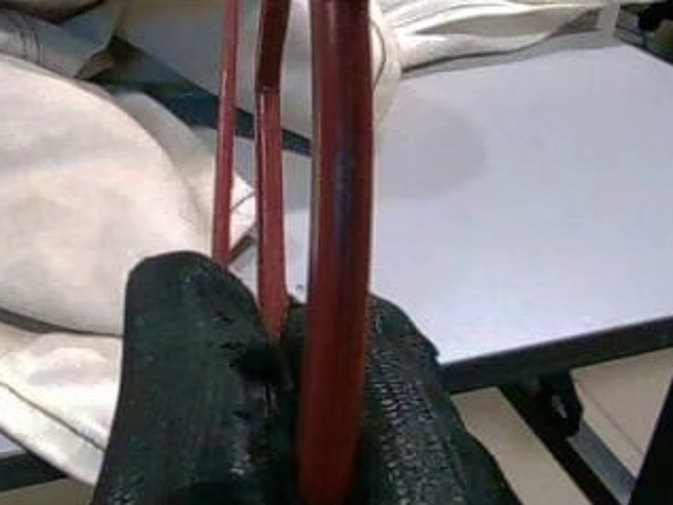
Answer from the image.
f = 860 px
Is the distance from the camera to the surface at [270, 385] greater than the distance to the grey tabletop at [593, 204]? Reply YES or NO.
NO
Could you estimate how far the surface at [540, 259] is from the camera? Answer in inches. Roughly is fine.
About 14 inches
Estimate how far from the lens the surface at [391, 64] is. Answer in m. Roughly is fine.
About 0.39 meters
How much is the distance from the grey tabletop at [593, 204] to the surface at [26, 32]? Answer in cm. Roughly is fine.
About 26 centimeters
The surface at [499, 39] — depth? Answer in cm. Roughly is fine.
About 55 centimeters
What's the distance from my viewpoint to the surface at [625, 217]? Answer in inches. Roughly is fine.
About 15 inches
